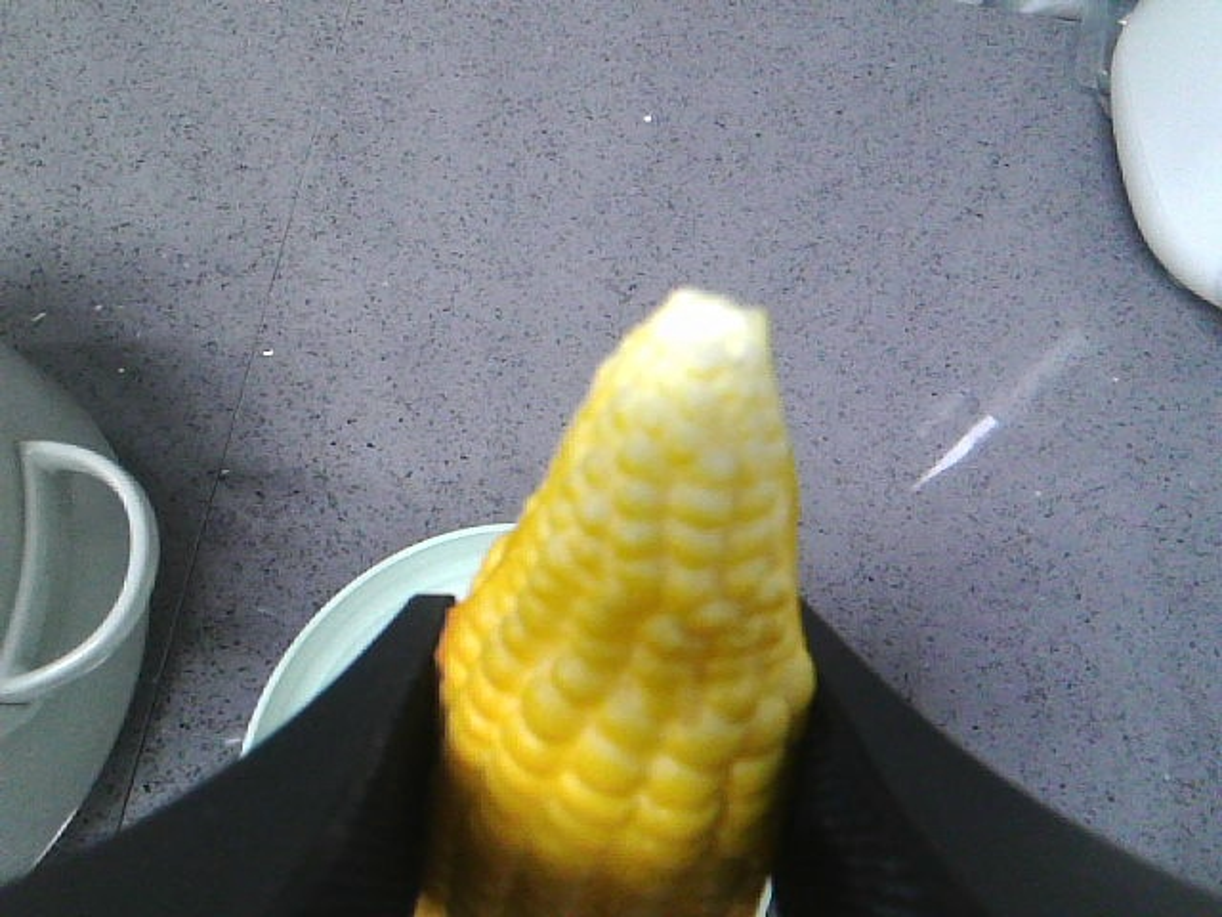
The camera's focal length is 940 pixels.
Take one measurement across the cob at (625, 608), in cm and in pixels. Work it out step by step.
Physical size: about 3.4 cm
Endpoints: (471, 596), (798, 622)
Size in the image = sqrt((798 - 471)^2 + (622 - 596)^2) = 328 px
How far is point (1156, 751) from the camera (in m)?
0.400
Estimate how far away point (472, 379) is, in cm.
43.4
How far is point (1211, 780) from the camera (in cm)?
39.7
